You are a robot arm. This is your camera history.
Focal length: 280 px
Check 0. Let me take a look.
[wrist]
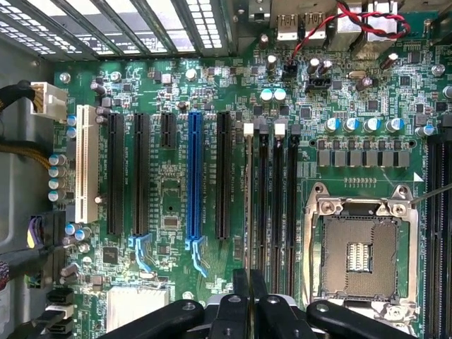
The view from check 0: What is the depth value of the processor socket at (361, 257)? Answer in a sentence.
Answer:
The depth of the processor socket at (361, 257) is 0.193 m.
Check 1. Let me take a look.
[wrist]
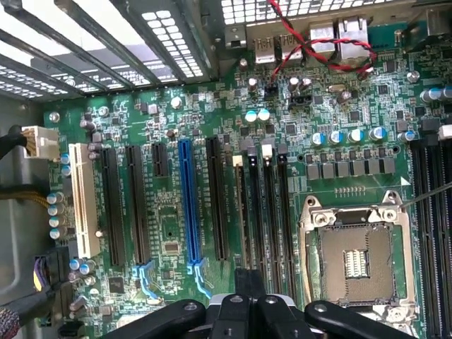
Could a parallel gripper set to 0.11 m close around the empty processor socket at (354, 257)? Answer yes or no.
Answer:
Yes.
